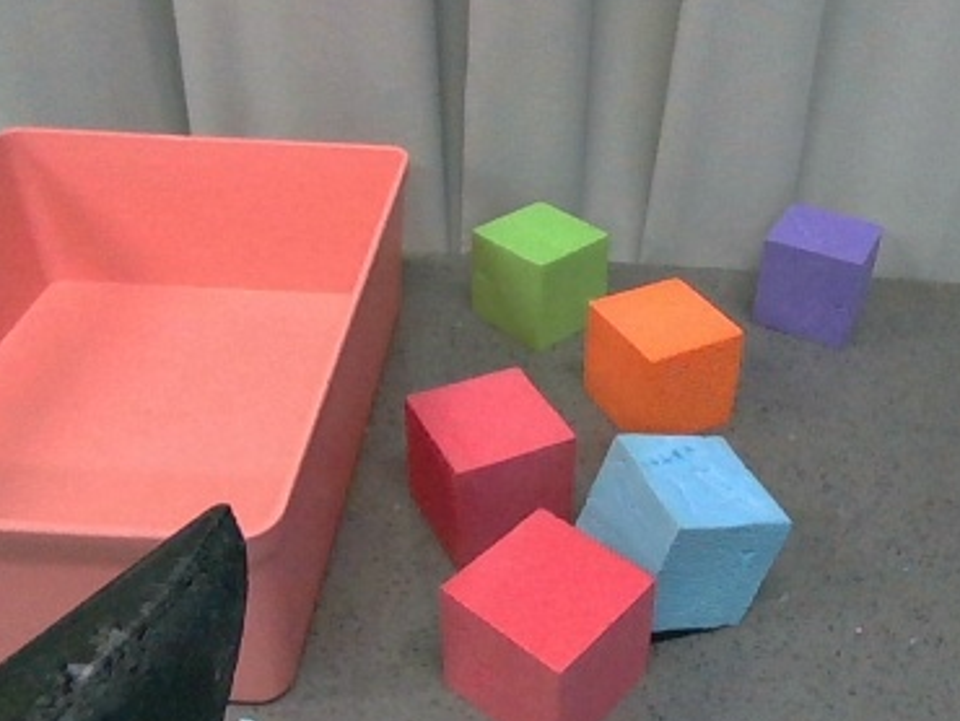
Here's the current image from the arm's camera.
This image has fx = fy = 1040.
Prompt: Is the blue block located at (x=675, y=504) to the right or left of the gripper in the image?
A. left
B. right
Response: B

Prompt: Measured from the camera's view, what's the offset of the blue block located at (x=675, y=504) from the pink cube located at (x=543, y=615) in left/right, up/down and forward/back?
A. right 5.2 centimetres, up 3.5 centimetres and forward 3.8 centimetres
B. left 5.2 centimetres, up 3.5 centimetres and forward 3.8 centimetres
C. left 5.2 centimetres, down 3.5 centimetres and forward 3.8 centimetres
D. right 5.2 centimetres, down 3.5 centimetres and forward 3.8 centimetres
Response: A

